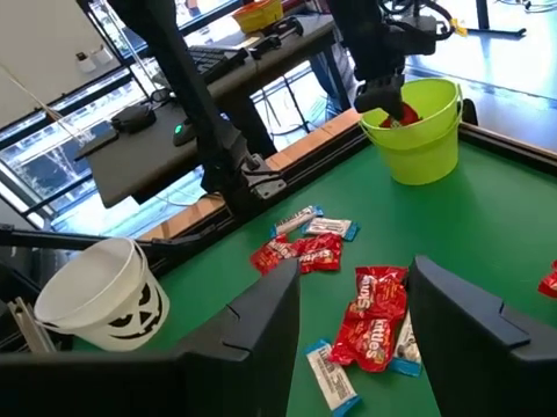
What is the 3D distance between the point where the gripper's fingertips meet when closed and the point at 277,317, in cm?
4.1

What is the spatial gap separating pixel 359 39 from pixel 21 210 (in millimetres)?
3375

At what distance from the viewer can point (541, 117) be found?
1.88 m

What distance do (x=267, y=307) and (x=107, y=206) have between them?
91.3 centimetres

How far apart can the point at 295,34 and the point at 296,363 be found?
0.87 meters

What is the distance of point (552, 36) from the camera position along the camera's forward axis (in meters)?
2.44

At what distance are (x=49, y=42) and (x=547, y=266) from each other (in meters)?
3.31

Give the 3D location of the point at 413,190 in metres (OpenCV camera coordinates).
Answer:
(0.211, -0.028, 0.567)

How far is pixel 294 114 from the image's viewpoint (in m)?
3.08

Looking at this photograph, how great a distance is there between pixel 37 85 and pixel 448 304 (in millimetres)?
3432

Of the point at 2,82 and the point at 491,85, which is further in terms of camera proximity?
the point at 2,82

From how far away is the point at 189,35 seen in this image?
2.95 metres

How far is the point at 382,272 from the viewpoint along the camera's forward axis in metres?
0.46

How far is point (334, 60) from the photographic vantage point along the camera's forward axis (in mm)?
2776

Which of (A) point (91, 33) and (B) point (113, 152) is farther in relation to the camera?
(A) point (91, 33)

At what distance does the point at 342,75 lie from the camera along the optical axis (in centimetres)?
285.5

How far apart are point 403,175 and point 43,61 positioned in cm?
308.3

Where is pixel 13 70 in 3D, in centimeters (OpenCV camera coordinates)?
(-180.5, -95.2, 279.8)

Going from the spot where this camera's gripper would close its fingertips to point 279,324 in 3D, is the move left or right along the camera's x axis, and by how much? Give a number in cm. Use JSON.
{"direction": "left", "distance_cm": 2.3}

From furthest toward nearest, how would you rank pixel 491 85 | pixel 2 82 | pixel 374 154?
1. pixel 2 82
2. pixel 491 85
3. pixel 374 154

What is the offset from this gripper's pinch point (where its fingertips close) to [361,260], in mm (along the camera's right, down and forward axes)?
(91, 52, 399)

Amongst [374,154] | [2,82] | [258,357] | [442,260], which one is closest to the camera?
[258,357]

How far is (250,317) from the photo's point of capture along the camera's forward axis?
7.1 cm

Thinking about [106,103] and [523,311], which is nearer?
[523,311]

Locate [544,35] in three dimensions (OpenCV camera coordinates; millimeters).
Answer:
(1927, -1261, 2504)

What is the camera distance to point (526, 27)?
2694 millimetres

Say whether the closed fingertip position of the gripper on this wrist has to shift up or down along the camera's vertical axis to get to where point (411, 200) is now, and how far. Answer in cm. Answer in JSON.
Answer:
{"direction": "up", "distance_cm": 3.0}
